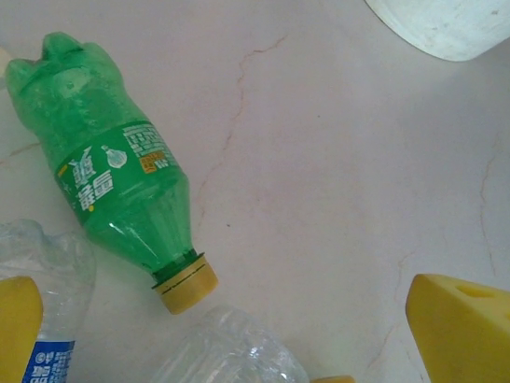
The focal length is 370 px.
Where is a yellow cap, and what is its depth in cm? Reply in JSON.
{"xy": [192, 284], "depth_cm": 18.0}
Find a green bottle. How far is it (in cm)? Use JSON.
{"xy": [124, 184], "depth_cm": 17.2}
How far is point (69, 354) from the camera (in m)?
0.154
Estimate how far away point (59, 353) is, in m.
0.146
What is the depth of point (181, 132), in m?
0.263
